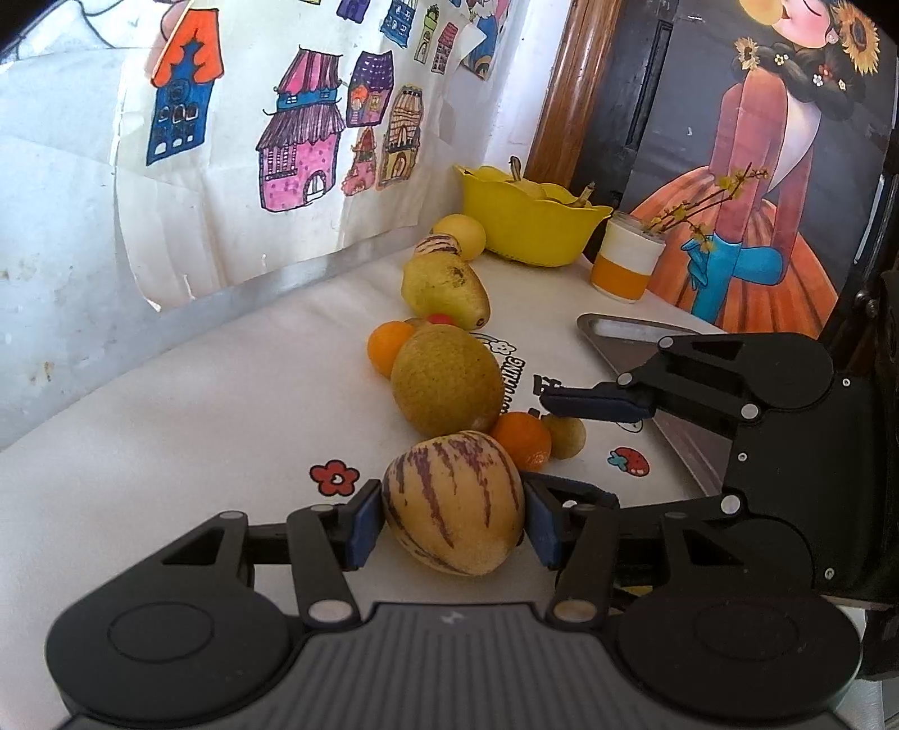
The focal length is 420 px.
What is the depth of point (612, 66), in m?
0.595
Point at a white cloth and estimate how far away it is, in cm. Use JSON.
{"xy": [197, 427], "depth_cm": 15.9}
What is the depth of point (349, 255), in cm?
34.3
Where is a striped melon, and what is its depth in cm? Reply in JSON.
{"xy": [454, 501], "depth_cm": 12.2}
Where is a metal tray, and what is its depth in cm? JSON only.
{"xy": [630, 343], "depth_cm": 38.7}
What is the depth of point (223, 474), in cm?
14.9
